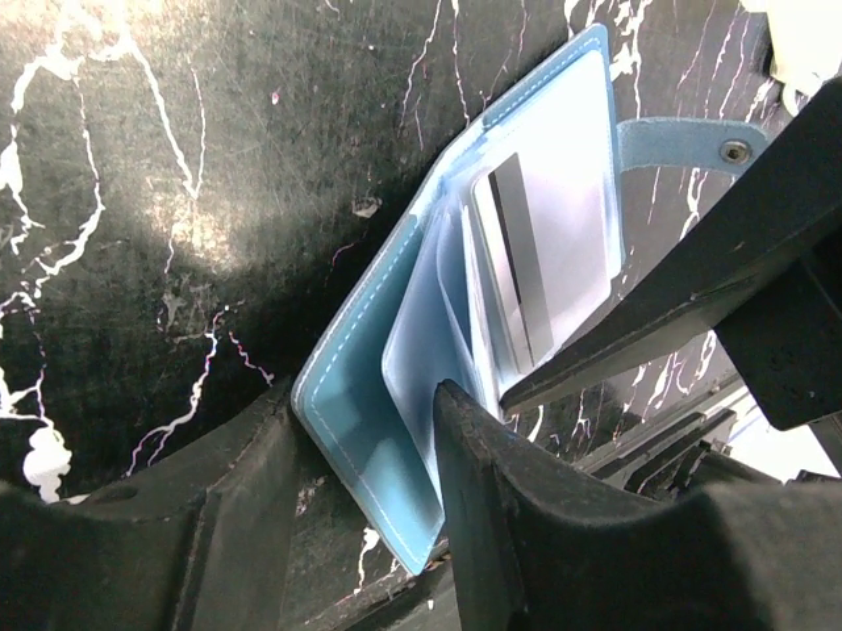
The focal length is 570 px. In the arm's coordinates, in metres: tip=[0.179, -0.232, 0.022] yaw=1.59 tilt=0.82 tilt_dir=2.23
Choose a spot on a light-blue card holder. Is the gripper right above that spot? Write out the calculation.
Light-blue card holder: at (395, 342)
Going straight down, the gripper lands at: (366, 388)
Gap right in the picture ≈ -0.002 m
Gap up in the picture ≈ 0.019 m
Picture right, in the arm's axes = (cos(yaw), sin(yaw)) = (cos(1.59), sin(1.59)) = (-0.019, 1.000)
Picture up, in the arm's axes = (-sin(yaw), cos(yaw)) = (-1.000, -0.019)
Move = gap right × picture right + gap up × picture up = -0.002 × (-0.019, 1.000) + 0.019 × (-1.000, -0.019) = (-0.019, -0.002) m
New position = tip + move = (0.179, -0.232) + (-0.019, -0.002) = (0.160, -0.234) m
Distance to move = √((-0.019)² + (-0.002)²) = 0.019 m
Lined up (within 0.02 m)? 0.019 < 0.02, so yes
